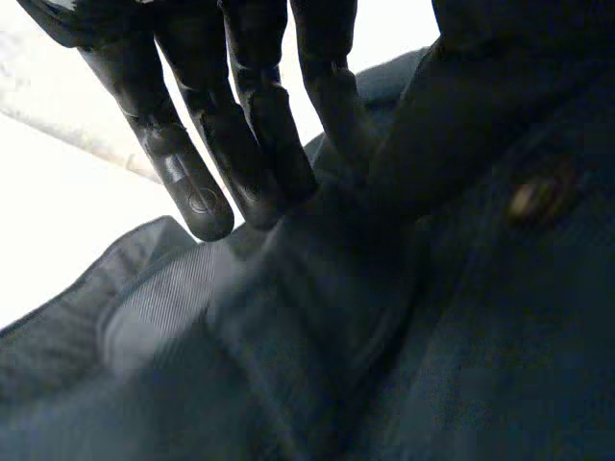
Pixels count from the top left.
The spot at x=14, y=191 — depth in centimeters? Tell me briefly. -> That's 42.9 cm.
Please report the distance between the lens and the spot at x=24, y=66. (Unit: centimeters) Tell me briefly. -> Somewhere near 45.4 cm.
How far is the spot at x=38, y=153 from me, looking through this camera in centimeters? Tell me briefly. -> 46.7 cm.
